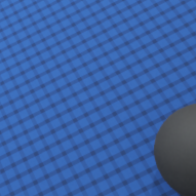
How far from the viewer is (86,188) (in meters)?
0.254

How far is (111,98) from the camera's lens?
281 mm

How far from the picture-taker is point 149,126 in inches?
10.74

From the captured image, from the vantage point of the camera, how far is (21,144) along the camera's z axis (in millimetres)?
266
